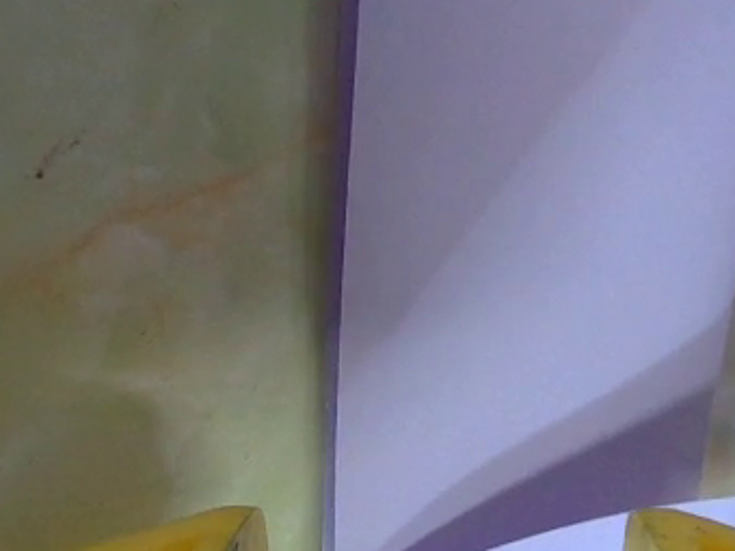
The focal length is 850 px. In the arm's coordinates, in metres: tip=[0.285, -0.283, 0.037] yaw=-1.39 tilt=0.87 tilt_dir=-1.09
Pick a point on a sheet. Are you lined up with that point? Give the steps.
Sheet: at (543, 212)
Going straight down, the gripper lands at: (306, 423)
Error right in the image ≈ 0.043 m
Error up in the image ≈ 0.022 m
Image right, in the arm's axes = (cos(yaw), sin(yaw)) = (cos(-1.39), sin(-1.39)) = (0.180, -0.984)
Image up, in the arm's axes = (-sin(yaw), cos(yaw)) = (0.984, 0.180)
Move = error right * image right + error up * image up = 0.043 * (0.180, -0.984) + 0.022 * (0.984, 0.180) = (0.029, -0.038) m
Target = tip + move = (0.285, -0.283) + (0.029, -0.038) = (0.314, -0.321) m
Length of the move = sqrt(0.029^2 + (-0.038)^2) = 0.048 m
Lined up (within 0.02 m)? 0.048 >= 0.02, so no
